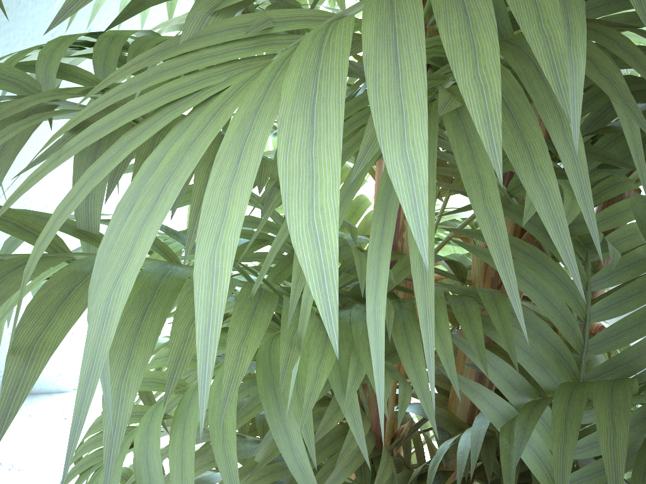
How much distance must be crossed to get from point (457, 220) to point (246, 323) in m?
0.37

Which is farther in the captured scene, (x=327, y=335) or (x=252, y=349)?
(x=327, y=335)

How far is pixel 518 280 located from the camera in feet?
1.02

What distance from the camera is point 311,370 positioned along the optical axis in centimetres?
24

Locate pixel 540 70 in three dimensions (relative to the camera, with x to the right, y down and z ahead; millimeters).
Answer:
(81, -64, 210)

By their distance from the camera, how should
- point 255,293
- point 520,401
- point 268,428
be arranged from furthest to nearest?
point 268,428
point 520,401
point 255,293

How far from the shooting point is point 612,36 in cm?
22

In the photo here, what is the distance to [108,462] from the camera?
18 centimetres

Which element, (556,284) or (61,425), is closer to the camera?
(556,284)

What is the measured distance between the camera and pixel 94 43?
0.97 ft

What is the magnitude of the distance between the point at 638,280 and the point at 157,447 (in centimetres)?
28

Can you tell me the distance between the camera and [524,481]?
38 centimetres

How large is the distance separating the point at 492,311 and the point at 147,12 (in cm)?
49

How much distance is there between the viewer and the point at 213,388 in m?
0.25

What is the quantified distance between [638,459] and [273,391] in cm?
21

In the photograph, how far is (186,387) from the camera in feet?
0.90

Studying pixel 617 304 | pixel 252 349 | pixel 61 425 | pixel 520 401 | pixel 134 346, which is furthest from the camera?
pixel 61 425

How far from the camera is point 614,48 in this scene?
0.22 m

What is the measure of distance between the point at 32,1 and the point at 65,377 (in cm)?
143

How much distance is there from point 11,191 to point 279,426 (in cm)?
133

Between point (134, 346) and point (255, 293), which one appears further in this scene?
point (255, 293)

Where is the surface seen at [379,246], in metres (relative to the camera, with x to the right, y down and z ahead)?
(0.02, 0.00, 0.20)

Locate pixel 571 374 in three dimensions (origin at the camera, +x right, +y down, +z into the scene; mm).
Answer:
(138, 74, 311)
